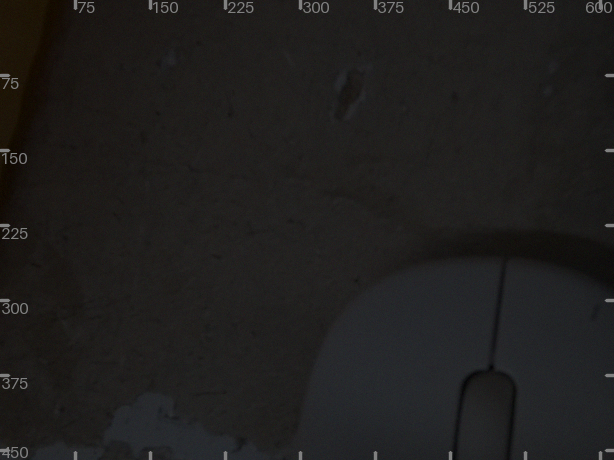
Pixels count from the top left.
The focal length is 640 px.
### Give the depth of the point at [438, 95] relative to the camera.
roughly 11.8 centimetres

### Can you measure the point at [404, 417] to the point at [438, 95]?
roughly 5.6 centimetres

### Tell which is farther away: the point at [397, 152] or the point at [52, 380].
the point at [52, 380]

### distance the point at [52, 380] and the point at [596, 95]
roughly 11.7 centimetres

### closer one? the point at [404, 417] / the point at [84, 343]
the point at [404, 417]

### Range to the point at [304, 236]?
roughly 12.3 centimetres

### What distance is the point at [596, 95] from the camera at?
roughly 10.7 centimetres

